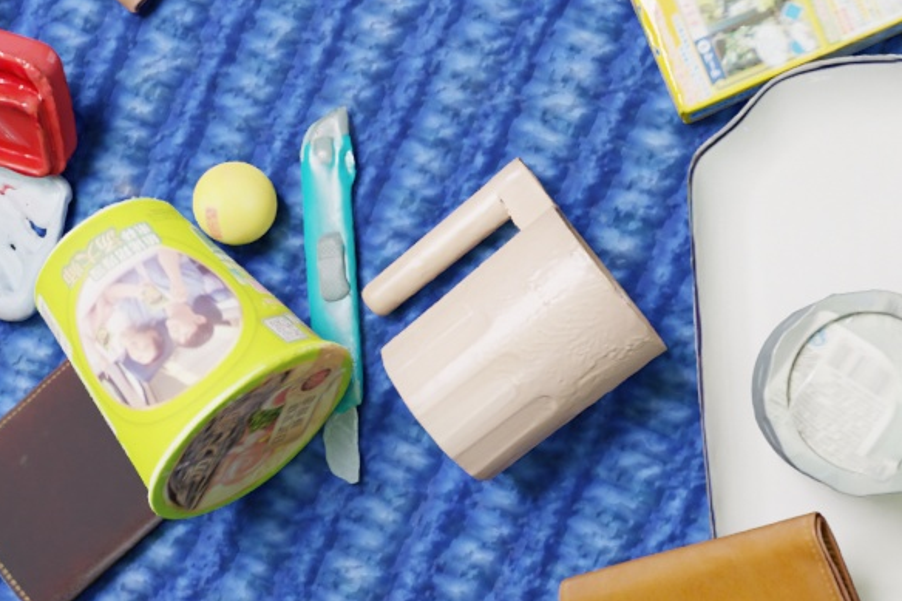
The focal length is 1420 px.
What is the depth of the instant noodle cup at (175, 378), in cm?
65.9
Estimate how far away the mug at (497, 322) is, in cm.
65.5
